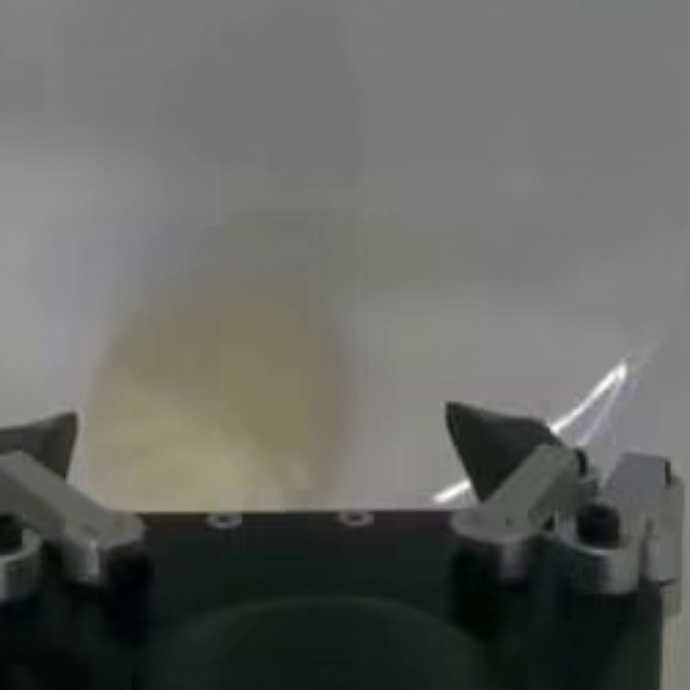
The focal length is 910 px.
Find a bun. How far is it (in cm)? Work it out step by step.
Location: (221, 383)
Edges: (89, 398), (342, 398)
Size in the image = 342 - 89 = 253 px
Real size ≈ 8.1 cm
Distance = focal length * real size / size in the image = 910 * 8.1 / 253 = 29.1 cm
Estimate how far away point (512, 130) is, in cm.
29.3
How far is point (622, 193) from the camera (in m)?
0.294
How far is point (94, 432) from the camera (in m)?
0.285
